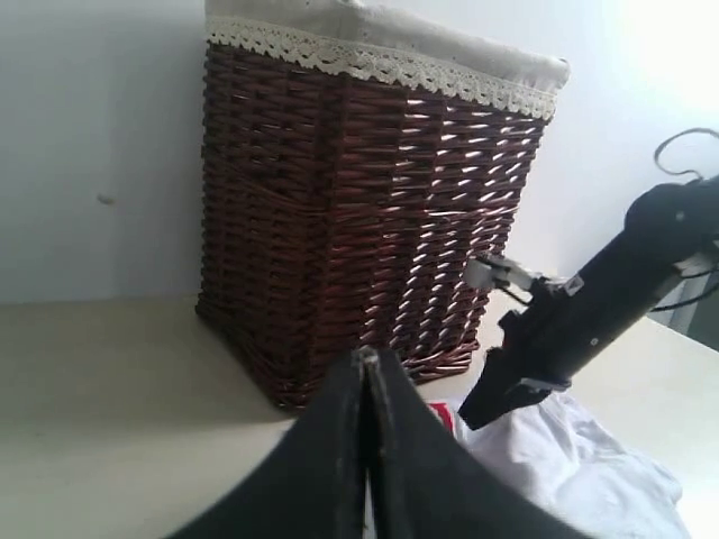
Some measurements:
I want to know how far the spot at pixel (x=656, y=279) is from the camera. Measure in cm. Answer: Maybe 40.3 cm.
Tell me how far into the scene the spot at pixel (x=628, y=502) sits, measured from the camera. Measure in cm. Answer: It's 43.5 cm away.
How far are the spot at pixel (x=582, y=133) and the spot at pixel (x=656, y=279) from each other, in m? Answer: approx 0.641 m
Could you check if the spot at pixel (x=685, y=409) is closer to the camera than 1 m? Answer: yes
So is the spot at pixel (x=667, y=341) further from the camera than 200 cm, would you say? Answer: no
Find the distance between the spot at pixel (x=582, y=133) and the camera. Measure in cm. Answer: Around 97.7 cm.
